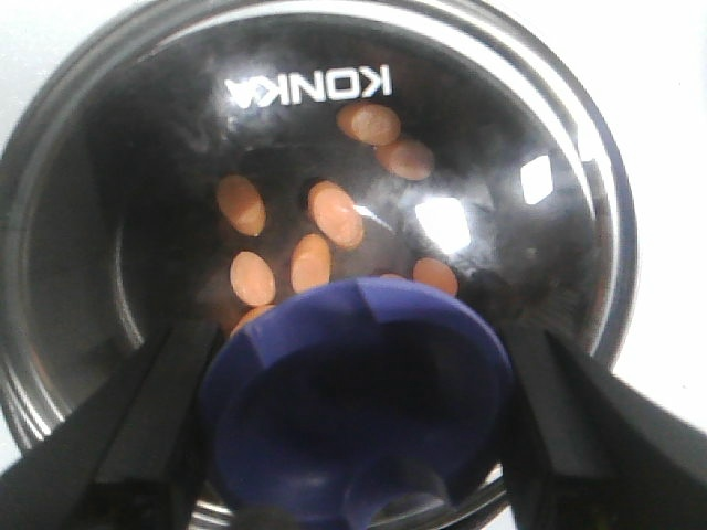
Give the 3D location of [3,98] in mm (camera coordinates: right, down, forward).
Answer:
(-135, -55, 211)

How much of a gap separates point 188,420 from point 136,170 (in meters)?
0.135

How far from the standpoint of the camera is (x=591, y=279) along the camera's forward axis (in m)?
0.171

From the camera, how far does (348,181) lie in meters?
0.225

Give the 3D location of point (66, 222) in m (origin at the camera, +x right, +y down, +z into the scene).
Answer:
(-0.089, -0.005, 0.168)

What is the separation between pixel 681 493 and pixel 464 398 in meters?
0.034

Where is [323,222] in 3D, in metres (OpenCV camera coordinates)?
(-0.013, -0.007, 0.226)

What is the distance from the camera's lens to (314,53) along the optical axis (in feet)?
0.630

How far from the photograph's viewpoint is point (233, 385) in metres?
0.088

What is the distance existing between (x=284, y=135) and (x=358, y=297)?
0.139 metres

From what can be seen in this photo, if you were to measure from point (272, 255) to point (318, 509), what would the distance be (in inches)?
5.72

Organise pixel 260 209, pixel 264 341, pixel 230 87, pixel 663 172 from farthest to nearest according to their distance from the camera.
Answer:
pixel 663 172 > pixel 260 209 > pixel 230 87 > pixel 264 341

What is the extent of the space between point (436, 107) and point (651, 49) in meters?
0.115

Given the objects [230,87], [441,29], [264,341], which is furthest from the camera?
[230,87]

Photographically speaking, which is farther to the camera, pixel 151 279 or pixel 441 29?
pixel 151 279

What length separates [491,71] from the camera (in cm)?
15.7

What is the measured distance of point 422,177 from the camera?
0.737 ft

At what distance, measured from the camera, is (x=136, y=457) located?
0.076 meters

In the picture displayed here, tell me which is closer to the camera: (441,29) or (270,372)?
(270,372)

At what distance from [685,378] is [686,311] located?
36mm

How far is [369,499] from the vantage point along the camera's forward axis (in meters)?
0.094

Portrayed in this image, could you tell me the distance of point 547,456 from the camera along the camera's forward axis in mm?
80
